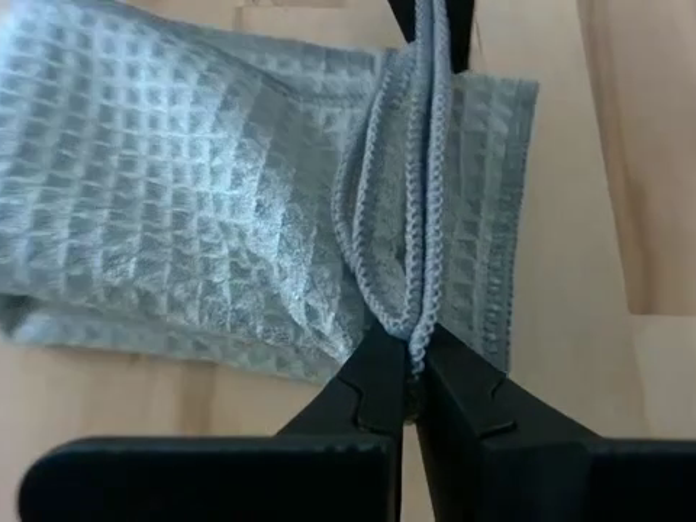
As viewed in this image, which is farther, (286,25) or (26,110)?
(286,25)

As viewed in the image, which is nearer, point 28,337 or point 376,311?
point 376,311

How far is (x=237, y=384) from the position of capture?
0.149 meters

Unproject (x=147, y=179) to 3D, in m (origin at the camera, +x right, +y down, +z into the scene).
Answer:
(-0.059, -0.024, 0.139)

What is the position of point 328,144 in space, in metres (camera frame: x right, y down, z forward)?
(-0.006, -0.036, 0.147)

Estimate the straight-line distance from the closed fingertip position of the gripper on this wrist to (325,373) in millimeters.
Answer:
41

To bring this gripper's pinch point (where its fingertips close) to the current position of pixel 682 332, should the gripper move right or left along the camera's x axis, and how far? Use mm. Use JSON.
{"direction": "right", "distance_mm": 99}

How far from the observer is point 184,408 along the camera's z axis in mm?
147

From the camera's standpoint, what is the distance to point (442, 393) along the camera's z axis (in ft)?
0.235

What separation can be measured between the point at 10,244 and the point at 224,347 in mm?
63

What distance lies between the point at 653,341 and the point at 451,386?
11.9 centimetres

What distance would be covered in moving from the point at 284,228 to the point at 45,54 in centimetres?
9.5

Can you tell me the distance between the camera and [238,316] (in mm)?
132

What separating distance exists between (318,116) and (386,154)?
40 millimetres

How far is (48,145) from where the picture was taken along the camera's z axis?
137 mm

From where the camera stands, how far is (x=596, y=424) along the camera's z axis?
145 millimetres

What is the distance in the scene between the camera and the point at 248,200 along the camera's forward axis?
5.22 inches

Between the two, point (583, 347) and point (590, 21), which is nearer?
point (583, 347)

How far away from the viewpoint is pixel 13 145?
0.442 ft

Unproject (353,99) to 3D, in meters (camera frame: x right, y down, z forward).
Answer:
(0.002, -0.052, 0.151)

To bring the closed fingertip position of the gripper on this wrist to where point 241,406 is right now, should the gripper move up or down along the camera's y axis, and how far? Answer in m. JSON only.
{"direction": "down", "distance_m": 0.025}

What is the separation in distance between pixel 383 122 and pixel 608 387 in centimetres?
11.1

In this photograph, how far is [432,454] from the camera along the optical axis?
0.079 metres

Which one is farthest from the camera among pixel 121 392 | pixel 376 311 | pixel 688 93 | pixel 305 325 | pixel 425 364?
pixel 688 93

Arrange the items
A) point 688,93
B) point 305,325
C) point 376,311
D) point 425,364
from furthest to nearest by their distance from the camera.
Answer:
point 688,93 > point 305,325 > point 376,311 > point 425,364

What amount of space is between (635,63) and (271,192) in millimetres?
165

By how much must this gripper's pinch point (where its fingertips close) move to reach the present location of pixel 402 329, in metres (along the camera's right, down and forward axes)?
(-0.002, -0.006, -0.012)
